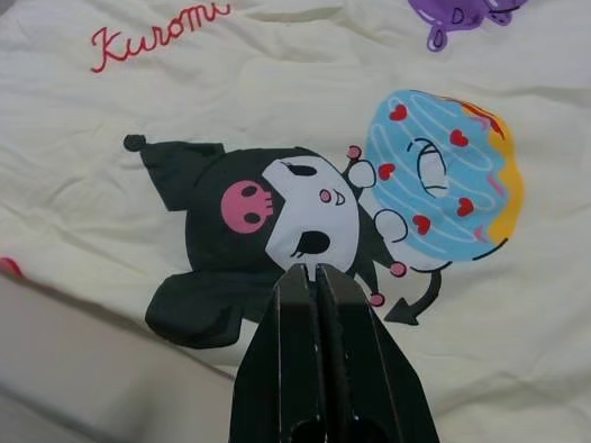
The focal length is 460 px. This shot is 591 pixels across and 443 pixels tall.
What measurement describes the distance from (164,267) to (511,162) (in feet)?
0.869

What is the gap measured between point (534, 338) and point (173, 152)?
288mm

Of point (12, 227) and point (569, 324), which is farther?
point (12, 227)

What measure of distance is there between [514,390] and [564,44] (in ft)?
0.892

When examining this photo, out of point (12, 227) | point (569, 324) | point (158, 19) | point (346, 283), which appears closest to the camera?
point (346, 283)

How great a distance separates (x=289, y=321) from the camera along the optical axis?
0.082 m

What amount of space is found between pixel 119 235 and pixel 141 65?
0.164 m

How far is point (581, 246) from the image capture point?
1.026 feet

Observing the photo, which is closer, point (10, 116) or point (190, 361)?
point (190, 361)

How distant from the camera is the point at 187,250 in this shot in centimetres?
33.7

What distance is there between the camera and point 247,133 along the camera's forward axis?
0.365m

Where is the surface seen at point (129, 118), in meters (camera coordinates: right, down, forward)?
(-0.143, -0.088, 0.384)

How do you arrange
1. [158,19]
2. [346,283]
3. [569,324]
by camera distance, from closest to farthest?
[346,283], [569,324], [158,19]

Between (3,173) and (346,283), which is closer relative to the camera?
(346,283)

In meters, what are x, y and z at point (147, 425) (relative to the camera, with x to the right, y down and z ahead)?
(-0.108, 0.148, 0.326)

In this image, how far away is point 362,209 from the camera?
1.084 ft

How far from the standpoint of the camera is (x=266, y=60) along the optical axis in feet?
1.294

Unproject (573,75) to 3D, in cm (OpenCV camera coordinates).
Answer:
(21.4, -11.2, 36.4)

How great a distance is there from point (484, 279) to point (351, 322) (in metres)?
0.254

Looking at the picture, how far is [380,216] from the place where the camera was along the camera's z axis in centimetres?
32.7

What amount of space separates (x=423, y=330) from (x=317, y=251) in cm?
8.7

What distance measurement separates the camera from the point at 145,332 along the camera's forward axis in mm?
331

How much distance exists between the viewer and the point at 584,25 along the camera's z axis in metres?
0.380
